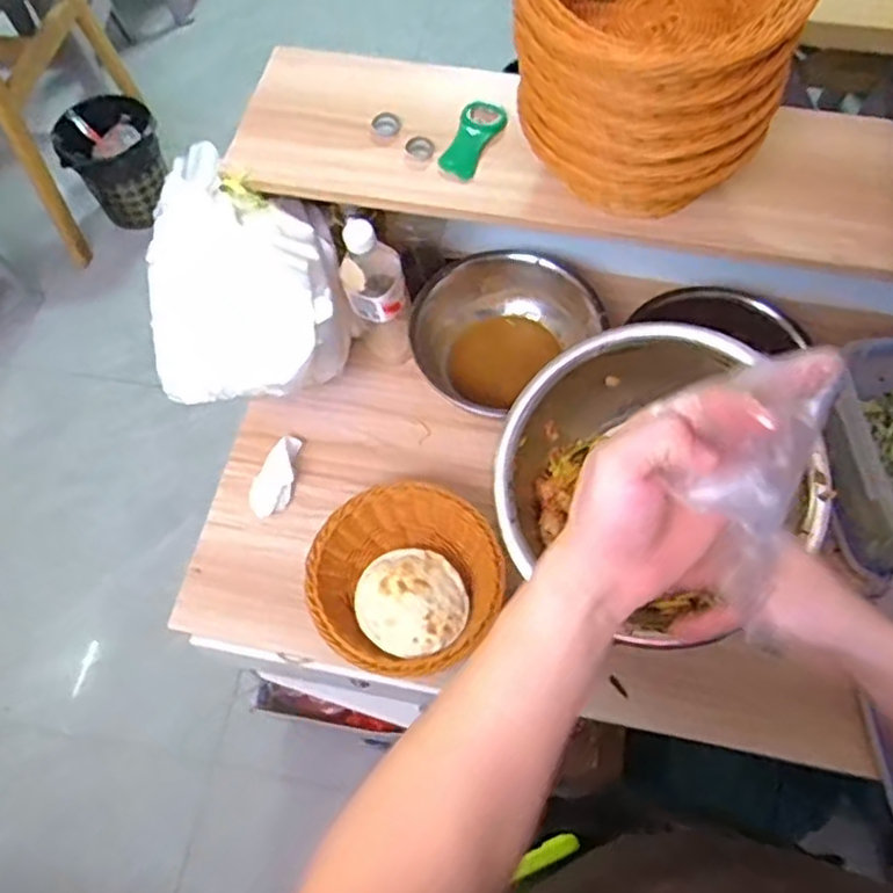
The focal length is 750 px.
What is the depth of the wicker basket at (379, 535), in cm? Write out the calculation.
Edges: (304, 579), (506, 579)
Actual size: about 22.0 cm
Size in the image = 506 - 304 = 202 px
Distance from the camera = focal length * actual size / size in the image = 750 * 22.0 / 202 = 81.7 cm
